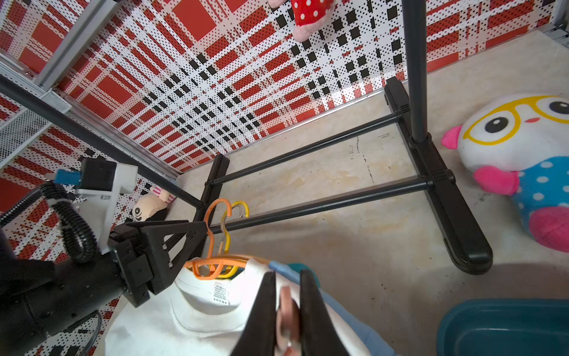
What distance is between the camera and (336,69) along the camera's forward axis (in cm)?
53.5

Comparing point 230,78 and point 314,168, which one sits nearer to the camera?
point 314,168

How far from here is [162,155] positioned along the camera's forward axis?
2.741ft

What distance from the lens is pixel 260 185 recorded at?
55.7 centimetres

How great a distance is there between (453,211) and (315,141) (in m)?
0.34

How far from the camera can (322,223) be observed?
0.40 meters

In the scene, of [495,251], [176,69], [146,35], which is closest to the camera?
[495,251]

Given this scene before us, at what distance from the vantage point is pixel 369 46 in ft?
1.59

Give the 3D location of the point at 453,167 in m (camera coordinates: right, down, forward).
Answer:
(0.274, -0.011, 0.327)

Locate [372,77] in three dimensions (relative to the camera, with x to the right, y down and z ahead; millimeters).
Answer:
(235, -249, 543)

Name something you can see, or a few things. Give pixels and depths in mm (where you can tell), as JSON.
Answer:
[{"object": "pink clothespin", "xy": [287, 308], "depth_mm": 72}, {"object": "orange hanger", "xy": [211, 240]}]

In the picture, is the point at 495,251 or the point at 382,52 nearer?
the point at 495,251

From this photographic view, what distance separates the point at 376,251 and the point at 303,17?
392 millimetres

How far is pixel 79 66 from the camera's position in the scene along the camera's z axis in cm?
55.0

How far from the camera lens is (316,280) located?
0.34 meters

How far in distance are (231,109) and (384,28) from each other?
0.46m

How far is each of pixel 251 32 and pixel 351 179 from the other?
398 mm

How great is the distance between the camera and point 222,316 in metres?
0.26
